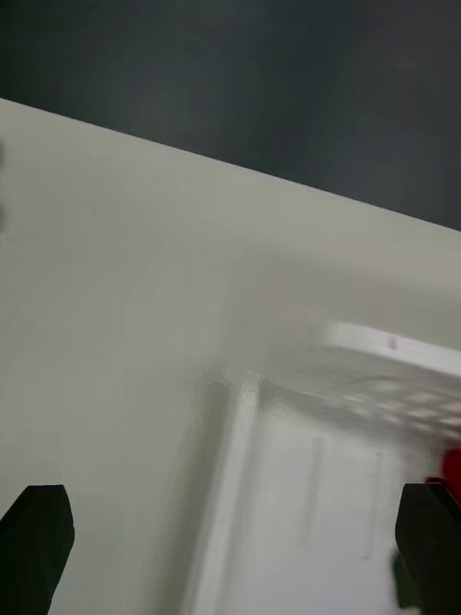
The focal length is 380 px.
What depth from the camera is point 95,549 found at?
267mm

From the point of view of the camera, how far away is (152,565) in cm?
26.7

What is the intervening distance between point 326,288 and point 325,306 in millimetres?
16

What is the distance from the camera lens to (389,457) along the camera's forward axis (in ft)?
0.97

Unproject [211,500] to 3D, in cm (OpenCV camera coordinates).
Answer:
(-1.0, 14.4, 28.2)

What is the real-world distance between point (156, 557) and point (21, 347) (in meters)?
0.19

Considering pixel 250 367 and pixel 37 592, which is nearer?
pixel 37 592

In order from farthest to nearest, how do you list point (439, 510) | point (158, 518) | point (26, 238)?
point (26, 238)
point (158, 518)
point (439, 510)

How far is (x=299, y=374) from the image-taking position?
1.031 ft

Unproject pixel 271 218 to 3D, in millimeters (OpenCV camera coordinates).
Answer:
(43, -84, 354)

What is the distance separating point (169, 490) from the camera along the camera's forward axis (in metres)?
0.28

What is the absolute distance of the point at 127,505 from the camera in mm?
277

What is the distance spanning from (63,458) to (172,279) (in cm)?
16.5

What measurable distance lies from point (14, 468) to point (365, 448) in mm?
269

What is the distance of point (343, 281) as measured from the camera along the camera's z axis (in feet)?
1.12

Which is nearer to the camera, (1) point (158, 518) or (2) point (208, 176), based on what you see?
(1) point (158, 518)

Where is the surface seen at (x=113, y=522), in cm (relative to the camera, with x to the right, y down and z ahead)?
(-8.2, 15.6, 27.3)

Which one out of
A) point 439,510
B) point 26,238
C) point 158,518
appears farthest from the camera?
point 26,238

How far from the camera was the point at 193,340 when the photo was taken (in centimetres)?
31.6

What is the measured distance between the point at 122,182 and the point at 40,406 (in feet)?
0.69

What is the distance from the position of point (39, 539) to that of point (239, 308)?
253 millimetres

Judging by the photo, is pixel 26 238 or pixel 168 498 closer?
pixel 168 498

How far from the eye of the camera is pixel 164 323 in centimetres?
31.8
